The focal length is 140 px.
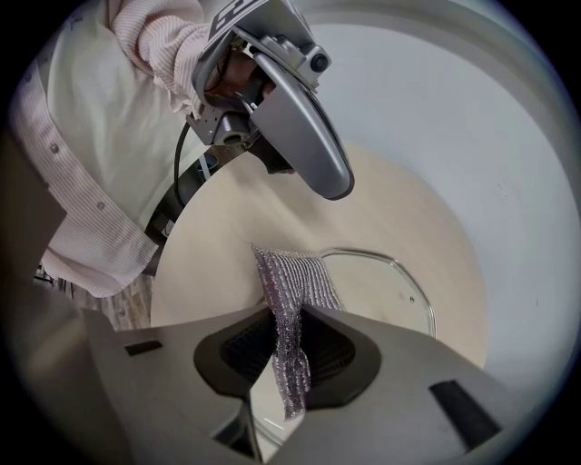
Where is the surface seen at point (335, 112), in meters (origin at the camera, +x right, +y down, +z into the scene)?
(0.249, -0.698, 0.606)

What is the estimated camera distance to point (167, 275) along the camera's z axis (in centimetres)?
14.3

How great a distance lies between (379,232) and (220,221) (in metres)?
0.282

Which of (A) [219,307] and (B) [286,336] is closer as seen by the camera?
(B) [286,336]

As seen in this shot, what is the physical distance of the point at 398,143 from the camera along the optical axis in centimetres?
50.6

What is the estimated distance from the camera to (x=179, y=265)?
6.00 inches

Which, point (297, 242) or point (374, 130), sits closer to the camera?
point (297, 242)

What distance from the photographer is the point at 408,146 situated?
47.5cm

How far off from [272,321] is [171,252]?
0.177m

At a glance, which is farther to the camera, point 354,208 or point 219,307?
point 354,208

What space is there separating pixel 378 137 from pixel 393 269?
2.379 ft

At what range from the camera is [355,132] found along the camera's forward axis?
61.9 cm

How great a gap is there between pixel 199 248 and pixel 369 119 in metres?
0.887

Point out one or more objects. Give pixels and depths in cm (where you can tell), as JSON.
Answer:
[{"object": "lid", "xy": [381, 291], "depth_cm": 18.0}, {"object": "silvery mesh scrubbing cloth", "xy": [292, 296]}]

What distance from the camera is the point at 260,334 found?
7.7 centimetres

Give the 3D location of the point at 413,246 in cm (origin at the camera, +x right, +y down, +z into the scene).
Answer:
(26.4, 2.6, 23.9)

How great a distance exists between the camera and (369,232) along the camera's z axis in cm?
23.2

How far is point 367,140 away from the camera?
23.94 inches
